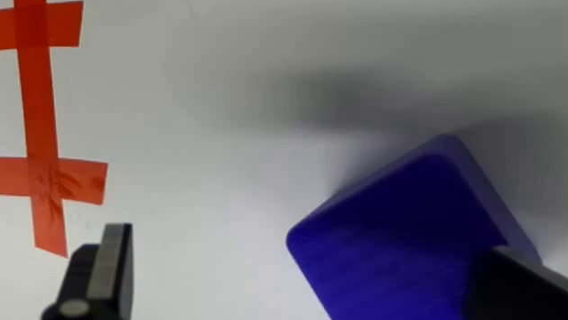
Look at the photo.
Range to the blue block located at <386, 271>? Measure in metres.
It's 0.171 metres away.
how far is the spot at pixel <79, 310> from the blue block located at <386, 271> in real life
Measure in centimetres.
They're about 8.9 centimetres apart.
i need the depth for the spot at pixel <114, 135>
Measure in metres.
It's 0.248 metres away.
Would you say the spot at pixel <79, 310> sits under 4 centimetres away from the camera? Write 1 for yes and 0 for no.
0
